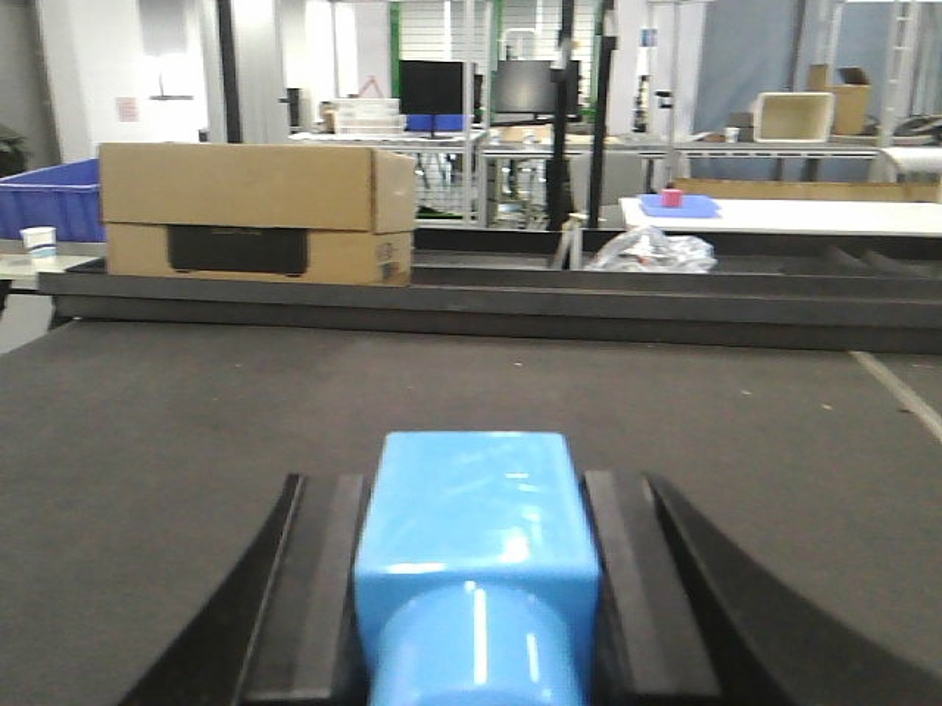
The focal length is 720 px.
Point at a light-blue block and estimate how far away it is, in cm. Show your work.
Pixel: (476, 572)
Endpoints: (355, 569), (598, 569)
Apparent size = 598 - 355 = 243 px
Actual size: about 2.9 cm
Depth = focal length * actual size / apparent size = 720 * 2.9 / 243 = 8.6 cm
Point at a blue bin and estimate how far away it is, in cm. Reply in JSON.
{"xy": [56, 197], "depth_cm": 181.6}
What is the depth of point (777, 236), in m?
1.856
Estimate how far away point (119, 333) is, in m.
1.170
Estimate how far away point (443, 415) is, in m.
0.874
